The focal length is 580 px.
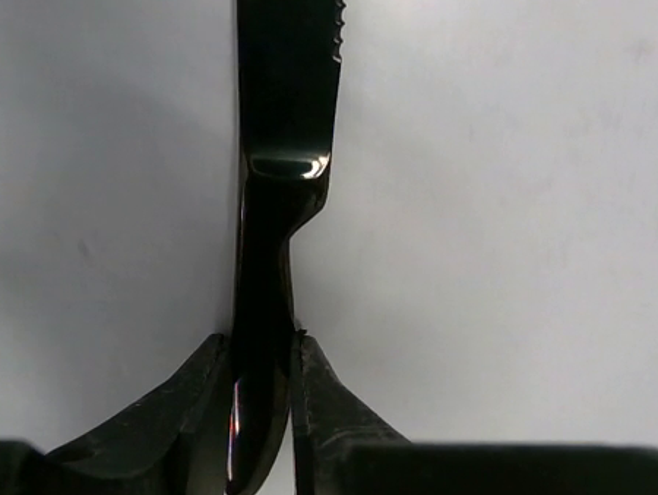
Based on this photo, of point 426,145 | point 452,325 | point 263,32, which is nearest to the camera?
point 263,32

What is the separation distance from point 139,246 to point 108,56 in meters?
0.042

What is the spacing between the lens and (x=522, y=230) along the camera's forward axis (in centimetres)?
14.7

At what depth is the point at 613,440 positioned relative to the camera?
206 millimetres

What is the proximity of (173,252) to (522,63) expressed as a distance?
0.085 m

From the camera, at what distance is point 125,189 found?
12.0 cm

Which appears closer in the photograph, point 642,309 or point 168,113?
point 168,113

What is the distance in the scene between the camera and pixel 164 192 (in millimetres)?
122

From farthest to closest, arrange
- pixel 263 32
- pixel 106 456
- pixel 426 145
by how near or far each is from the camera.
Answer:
pixel 426 145
pixel 263 32
pixel 106 456

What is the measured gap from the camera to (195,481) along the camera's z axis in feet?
0.194

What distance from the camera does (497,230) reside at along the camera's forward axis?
0.146m

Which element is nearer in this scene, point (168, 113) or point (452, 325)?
point (168, 113)

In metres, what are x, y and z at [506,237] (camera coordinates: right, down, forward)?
(0.044, -0.002, 0.147)

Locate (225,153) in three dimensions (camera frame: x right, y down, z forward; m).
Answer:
(-0.022, -0.020, 0.120)

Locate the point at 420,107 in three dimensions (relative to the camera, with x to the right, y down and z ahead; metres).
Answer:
(0.019, -0.029, 0.124)

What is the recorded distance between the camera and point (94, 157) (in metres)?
0.115

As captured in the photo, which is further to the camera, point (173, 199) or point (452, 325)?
point (452, 325)

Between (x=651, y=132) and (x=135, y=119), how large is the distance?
0.378 ft

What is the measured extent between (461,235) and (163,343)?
0.080 meters

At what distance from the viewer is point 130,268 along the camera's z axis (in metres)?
0.130

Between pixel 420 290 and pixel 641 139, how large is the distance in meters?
0.061

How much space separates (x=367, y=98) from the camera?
0.395 feet

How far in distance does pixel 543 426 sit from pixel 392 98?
0.427 feet
